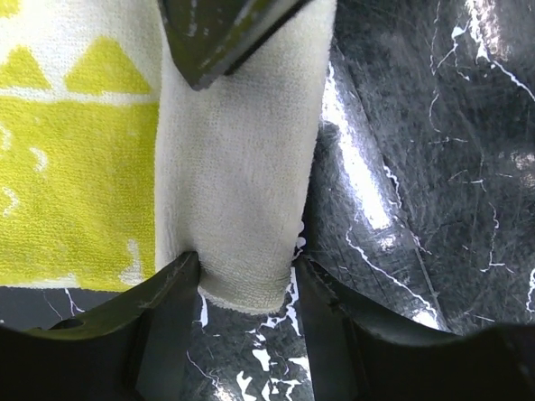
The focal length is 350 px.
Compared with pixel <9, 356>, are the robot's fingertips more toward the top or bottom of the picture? top
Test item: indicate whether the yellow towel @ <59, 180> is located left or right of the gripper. left
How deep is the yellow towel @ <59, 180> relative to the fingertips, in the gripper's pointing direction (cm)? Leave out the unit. 1.7
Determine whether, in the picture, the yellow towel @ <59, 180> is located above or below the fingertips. above
